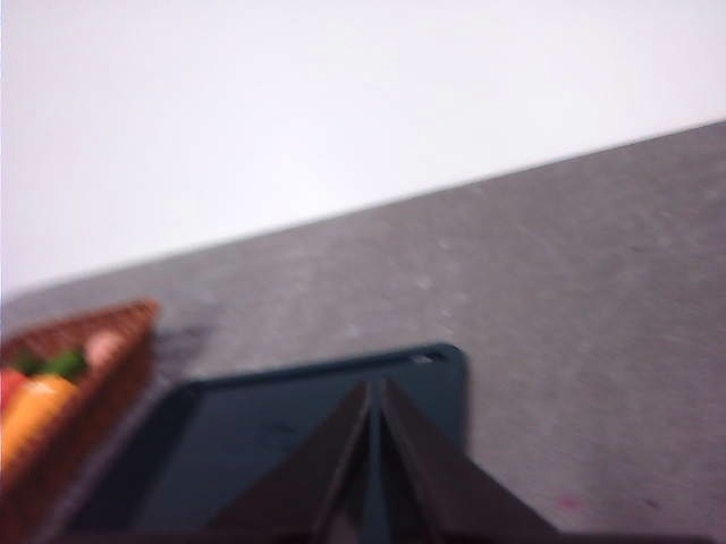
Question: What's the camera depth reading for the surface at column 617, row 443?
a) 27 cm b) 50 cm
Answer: a)

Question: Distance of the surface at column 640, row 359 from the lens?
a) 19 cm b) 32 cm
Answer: b)

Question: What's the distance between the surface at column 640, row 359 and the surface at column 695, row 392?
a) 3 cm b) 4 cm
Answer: b)

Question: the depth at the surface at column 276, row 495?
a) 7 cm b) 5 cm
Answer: a)

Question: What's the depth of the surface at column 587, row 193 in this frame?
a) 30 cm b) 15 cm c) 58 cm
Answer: c)

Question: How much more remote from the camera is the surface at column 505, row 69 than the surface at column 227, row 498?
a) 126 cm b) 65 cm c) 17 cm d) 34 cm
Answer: d)

